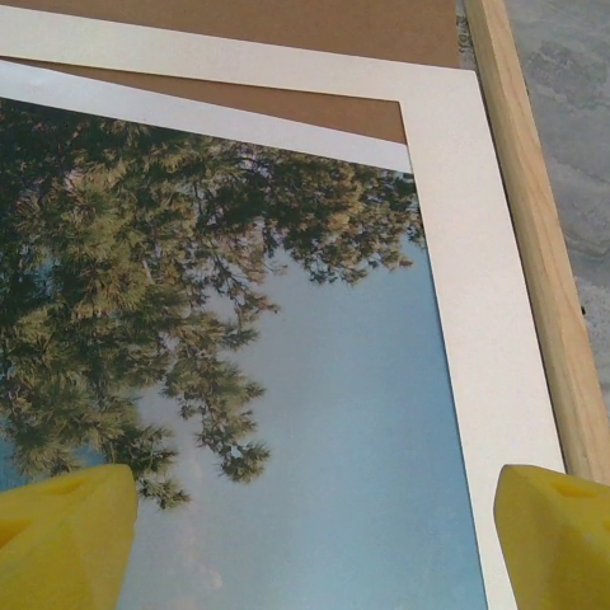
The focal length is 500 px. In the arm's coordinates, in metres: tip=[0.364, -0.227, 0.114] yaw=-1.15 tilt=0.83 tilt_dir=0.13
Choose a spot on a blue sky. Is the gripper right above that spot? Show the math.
Blue sky: at (355, 520)
Spot straight below the gripper: (237, 488)
Offset right in the picture ≈ 0.044 m
Offset up in the picture ≈ -0.011 m
Picture right, in the arm's axes = (cos(yaw), sin(yaw)) = (cos(-1.15), sin(-1.15)) = (0.408, -0.913)
Picture up, in the arm's axes = (-sin(yaw), cos(yaw)) = (0.913, 0.408)
Move = offset right · picture right + offset up · picture up = 0.044 · (0.408, -0.913) + (-0.011) · (0.913, 0.408) = (0.008, -0.045) m
New position = tip + move = (0.364, -0.227) + (0.008, -0.045) = (0.372, -0.272) m
Distance to move = √(0.008² + (-0.045)²) = 0.046 m
Lined up (within 0.02 m)? 0.046 ≥ 0.02, so no
